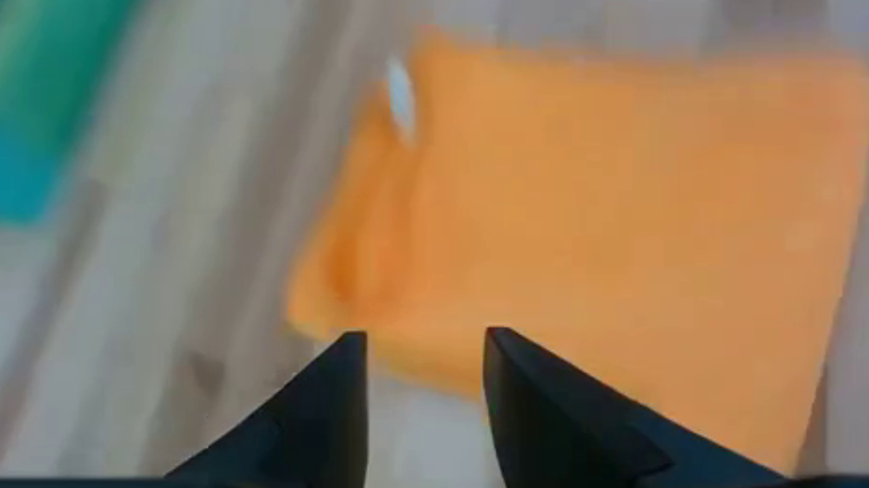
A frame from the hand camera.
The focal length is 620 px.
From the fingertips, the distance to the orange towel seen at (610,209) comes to 7 in.
